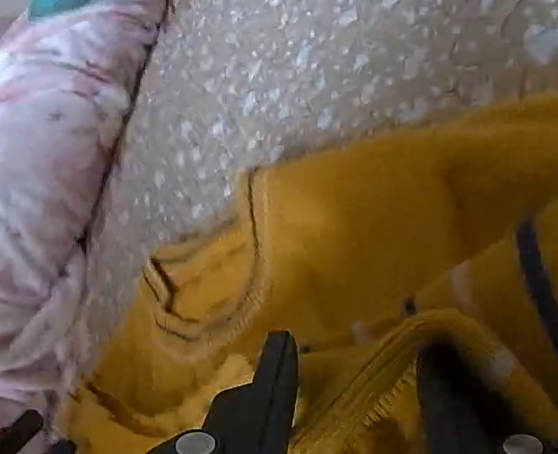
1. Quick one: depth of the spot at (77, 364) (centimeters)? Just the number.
52.1
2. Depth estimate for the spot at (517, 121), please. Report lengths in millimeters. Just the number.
132
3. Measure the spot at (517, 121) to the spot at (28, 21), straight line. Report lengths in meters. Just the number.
0.698
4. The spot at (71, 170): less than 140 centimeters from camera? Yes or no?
yes
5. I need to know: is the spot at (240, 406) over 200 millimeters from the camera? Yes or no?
no
